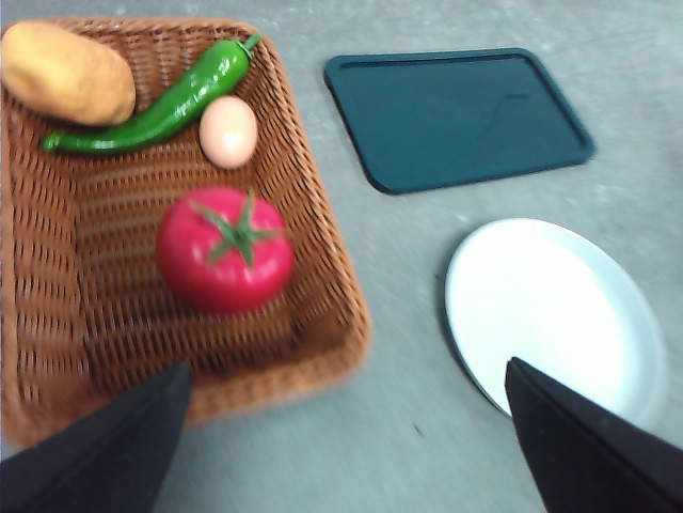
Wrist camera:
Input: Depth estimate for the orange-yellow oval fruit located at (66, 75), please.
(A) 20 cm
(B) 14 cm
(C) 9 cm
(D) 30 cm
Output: (D)
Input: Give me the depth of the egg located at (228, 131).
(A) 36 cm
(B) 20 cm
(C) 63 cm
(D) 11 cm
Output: (A)
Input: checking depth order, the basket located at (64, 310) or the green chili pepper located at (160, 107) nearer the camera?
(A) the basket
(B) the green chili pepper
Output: (A)
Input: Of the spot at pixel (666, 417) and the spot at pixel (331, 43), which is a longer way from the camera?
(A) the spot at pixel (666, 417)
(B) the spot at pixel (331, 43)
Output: (B)
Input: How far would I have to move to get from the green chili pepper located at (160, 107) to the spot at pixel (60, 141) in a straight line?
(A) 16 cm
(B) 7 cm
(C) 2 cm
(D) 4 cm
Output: (B)
